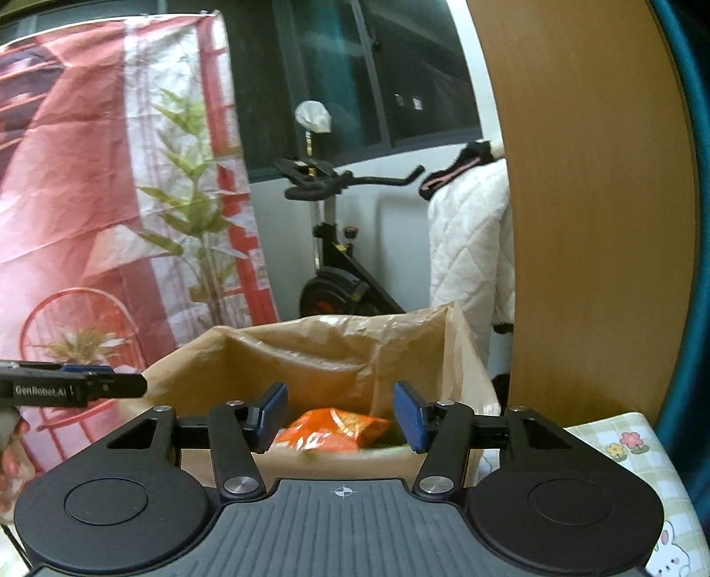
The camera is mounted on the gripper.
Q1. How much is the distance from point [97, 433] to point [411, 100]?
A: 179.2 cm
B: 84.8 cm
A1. A

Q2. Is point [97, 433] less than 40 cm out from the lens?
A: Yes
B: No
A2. B

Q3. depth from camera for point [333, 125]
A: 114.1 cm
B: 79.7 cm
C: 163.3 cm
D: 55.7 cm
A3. C

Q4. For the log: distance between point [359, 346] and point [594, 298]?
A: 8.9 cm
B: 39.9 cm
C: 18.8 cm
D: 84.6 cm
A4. B

